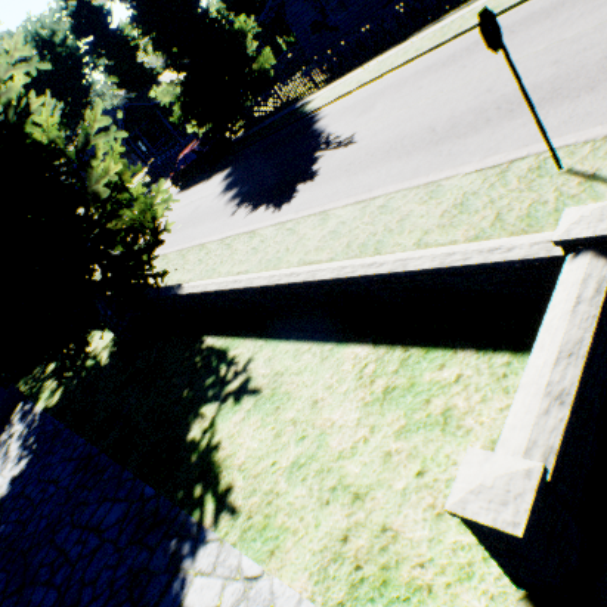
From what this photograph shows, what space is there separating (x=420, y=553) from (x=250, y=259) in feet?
25.6

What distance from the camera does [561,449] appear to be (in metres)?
3.29

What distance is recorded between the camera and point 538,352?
150 inches

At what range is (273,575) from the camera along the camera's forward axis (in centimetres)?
464

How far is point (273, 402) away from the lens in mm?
6585

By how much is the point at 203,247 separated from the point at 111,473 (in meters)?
7.89

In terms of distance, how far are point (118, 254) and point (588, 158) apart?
8018 mm

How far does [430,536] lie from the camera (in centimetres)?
413

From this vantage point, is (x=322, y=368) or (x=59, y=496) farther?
(x=59, y=496)

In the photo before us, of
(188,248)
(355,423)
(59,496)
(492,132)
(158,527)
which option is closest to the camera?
(355,423)

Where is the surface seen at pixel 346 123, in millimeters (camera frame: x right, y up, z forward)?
(1326, 5912, 15300)

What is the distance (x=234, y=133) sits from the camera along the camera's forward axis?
93.7ft

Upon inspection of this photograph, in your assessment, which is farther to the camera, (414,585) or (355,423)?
(355,423)

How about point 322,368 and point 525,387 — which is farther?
point 322,368

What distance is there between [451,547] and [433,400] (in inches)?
56.9

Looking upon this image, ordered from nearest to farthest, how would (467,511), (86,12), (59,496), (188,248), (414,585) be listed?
1. (467,511)
2. (414,585)
3. (59,496)
4. (188,248)
5. (86,12)

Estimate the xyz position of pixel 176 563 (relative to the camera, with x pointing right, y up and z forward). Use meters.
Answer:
(-1.47, -2.91, 5.42)

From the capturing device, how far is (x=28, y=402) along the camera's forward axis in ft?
43.6

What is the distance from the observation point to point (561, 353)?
3.65 m

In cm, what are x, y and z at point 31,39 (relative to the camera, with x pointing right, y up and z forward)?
(-2865, 2793, 4460)

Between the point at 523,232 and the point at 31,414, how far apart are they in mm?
12468

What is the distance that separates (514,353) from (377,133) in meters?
9.12

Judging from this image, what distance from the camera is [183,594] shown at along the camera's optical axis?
505 centimetres
